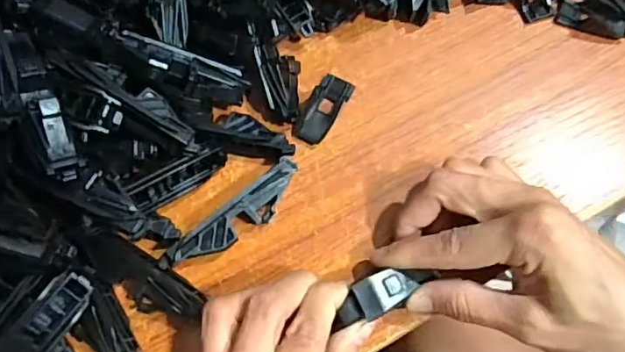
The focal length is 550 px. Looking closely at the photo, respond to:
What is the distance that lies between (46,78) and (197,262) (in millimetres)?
113

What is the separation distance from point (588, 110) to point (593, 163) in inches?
1.27

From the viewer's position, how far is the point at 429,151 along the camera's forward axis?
30.3cm

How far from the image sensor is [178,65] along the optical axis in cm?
27.5

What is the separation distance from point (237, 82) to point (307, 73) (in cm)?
4.8

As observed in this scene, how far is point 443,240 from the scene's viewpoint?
25.4 centimetres

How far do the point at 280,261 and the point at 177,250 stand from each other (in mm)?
51

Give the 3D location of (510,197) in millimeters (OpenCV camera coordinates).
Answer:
(89, 9, 250)

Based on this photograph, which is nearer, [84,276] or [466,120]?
[84,276]

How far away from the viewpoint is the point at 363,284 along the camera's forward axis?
0.263 meters

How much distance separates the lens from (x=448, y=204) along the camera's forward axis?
25.9 centimetres

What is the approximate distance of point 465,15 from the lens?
0.326m

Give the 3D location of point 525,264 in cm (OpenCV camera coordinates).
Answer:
(8.9, 3.6, 23.4)

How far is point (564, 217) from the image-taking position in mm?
231

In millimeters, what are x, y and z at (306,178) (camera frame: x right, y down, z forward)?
(-3, 0, 300)

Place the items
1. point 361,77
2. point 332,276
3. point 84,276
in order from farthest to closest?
point 361,77
point 332,276
point 84,276

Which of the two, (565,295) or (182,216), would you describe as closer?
(565,295)

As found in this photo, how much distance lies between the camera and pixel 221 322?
0.246 m

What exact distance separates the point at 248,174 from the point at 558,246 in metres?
0.156

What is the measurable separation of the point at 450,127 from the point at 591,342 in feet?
0.411

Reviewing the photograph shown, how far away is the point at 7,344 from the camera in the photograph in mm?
251

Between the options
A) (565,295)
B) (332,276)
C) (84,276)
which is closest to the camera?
(565,295)

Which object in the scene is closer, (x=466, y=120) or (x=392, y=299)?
(x=392, y=299)
